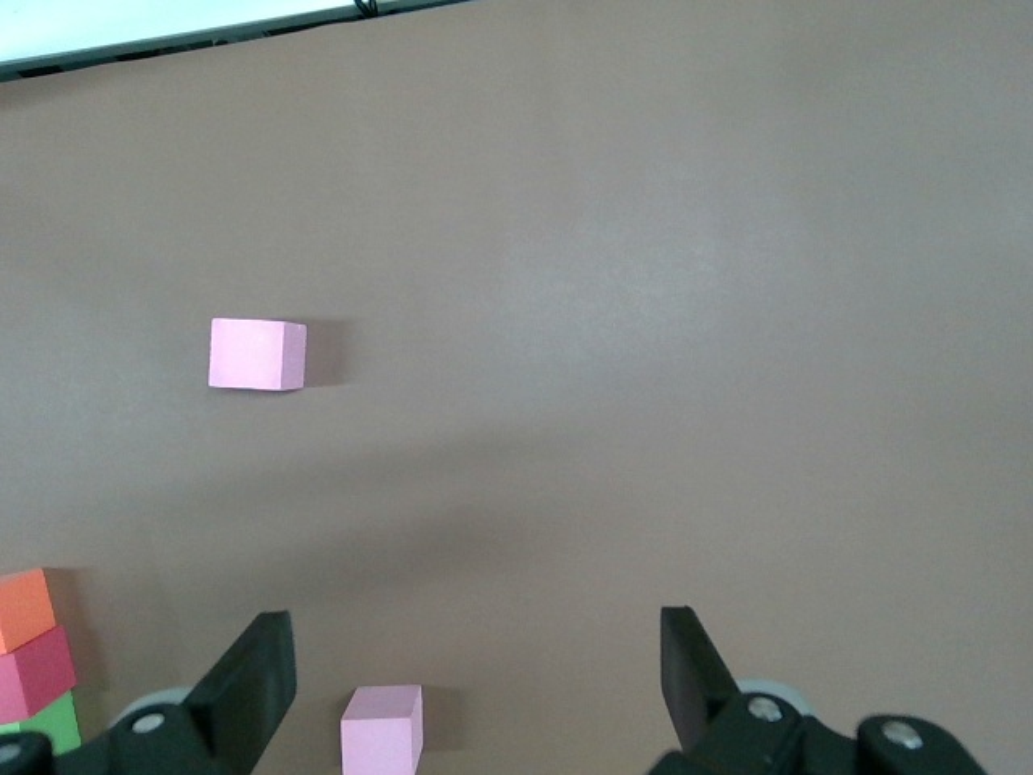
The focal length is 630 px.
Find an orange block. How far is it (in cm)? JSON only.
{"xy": [26, 609], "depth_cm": 57.3}
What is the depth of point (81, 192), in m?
0.587
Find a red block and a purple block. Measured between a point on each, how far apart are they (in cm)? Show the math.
Red block: at (37, 674), depth ≈ 56.3 cm
Purple block: at (255, 354), depth ≈ 52.9 cm
Gap in the image plane ≈ 35.9 cm
Depth gap = 56.3 - 52.9 = 3.4 cm
Straight-line distance = √(gap in the image plane² + depth gap²) = √(35.9² + 3.4²) = 36.1 cm
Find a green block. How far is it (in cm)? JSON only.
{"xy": [55, 719], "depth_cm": 59.2}
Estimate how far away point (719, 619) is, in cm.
59.5
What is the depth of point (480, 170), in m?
0.581
